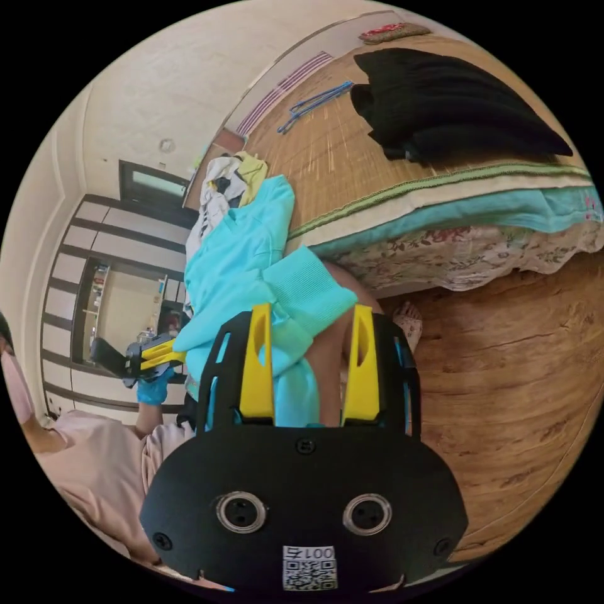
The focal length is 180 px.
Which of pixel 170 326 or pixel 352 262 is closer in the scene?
pixel 352 262

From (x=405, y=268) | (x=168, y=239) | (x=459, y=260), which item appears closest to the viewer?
(x=459, y=260)

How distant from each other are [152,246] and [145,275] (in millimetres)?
550

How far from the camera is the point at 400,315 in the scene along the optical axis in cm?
61.1

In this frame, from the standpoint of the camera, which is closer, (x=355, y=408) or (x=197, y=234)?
(x=355, y=408)

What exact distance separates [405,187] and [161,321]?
3.629 metres

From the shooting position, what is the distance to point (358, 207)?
0.202m

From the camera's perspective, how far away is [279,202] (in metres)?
0.287

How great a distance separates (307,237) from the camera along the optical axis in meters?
0.257

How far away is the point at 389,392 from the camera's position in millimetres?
63

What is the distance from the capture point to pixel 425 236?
187mm

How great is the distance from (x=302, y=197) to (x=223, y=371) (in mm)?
320

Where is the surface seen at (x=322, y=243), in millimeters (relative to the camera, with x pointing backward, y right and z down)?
(-237, 26, -87)

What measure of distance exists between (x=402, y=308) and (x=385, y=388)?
0.660 meters

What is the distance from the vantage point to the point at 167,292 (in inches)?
101.00

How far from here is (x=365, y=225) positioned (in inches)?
7.82

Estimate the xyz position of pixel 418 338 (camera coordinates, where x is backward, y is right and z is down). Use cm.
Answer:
(-57.8, 43.0, 12.2)

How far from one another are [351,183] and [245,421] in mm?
290

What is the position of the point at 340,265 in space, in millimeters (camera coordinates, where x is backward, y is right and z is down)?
(-284, 60, -67)

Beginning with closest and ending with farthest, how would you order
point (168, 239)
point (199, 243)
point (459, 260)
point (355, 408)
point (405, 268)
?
point (355, 408), point (459, 260), point (405, 268), point (199, 243), point (168, 239)

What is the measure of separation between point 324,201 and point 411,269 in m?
0.195

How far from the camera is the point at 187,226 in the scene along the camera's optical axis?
2.880 m
